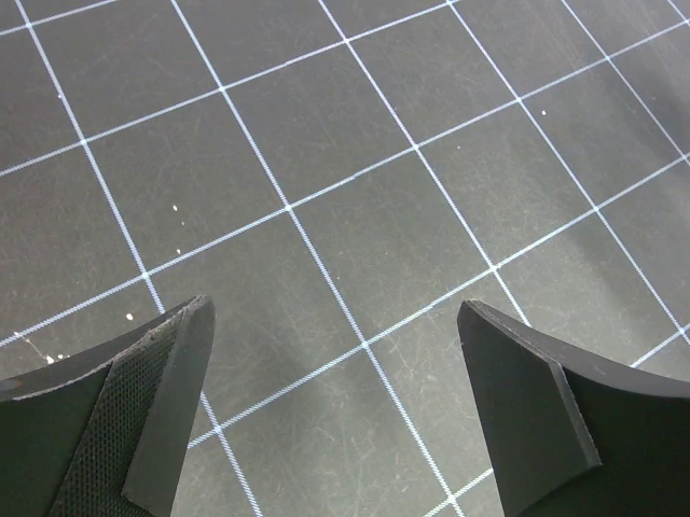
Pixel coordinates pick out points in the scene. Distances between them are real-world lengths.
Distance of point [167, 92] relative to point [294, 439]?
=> roughly 10.2 inches
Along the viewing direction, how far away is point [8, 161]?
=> roughly 11.1 inches
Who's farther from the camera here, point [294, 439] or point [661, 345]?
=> point [661, 345]
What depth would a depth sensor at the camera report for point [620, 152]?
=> roughly 13.6 inches
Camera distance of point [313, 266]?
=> roughly 11.3 inches
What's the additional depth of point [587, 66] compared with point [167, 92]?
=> roughly 2.2 inches
